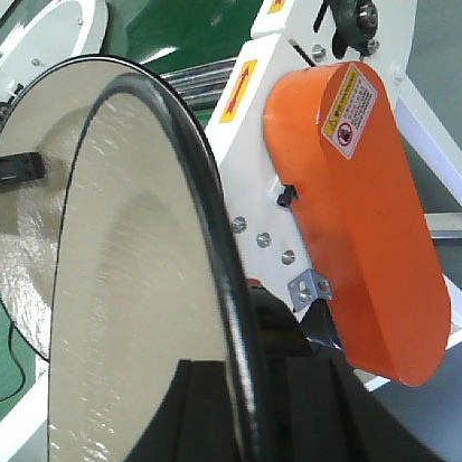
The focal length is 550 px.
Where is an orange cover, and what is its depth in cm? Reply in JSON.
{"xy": [357, 214], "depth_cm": 59.0}
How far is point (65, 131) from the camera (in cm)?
37.7
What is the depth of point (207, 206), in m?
0.108
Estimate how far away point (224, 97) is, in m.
0.622
